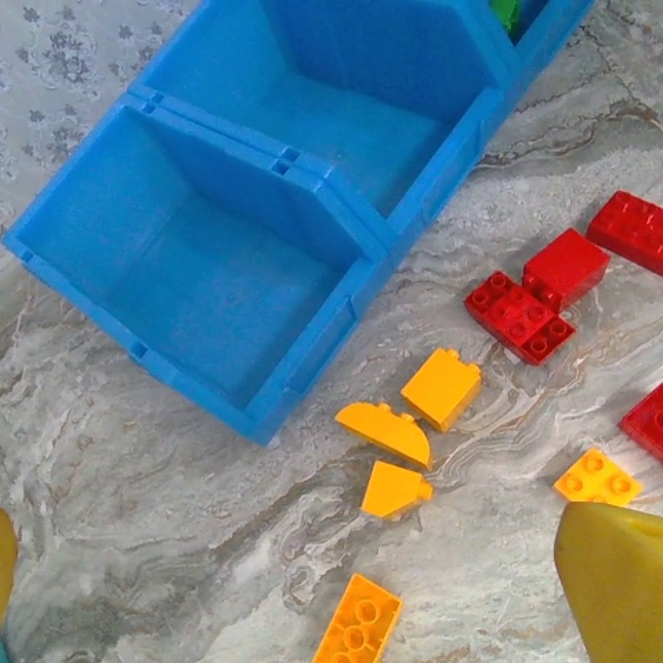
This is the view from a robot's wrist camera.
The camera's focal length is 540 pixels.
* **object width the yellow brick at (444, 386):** 34 mm.
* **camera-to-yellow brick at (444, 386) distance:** 334 mm.
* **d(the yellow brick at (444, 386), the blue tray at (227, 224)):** 241 mm.
